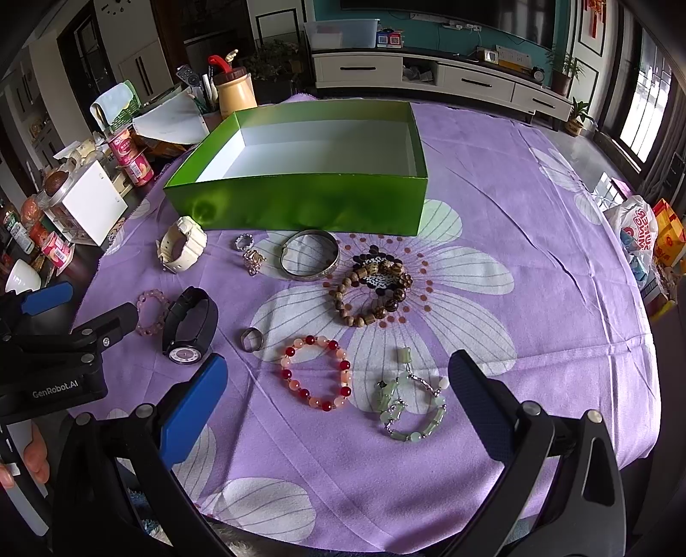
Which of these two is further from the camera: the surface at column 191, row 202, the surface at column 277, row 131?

surface at column 277, row 131

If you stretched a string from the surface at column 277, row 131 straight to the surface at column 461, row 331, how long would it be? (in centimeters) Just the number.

38

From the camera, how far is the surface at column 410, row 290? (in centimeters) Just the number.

23

